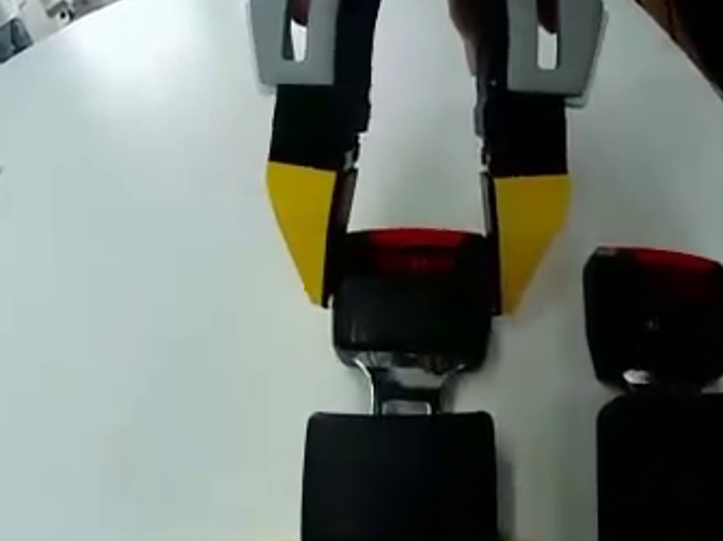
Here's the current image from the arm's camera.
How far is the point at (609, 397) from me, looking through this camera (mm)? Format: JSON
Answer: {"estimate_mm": 133}
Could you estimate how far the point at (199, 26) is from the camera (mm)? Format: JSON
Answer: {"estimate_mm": 361}
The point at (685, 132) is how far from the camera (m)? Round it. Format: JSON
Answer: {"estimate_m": 0.20}
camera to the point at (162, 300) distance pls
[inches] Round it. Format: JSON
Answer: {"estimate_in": 7}
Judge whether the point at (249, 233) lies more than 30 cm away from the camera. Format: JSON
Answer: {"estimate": false}
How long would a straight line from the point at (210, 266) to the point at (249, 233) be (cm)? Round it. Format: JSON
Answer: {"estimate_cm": 2}
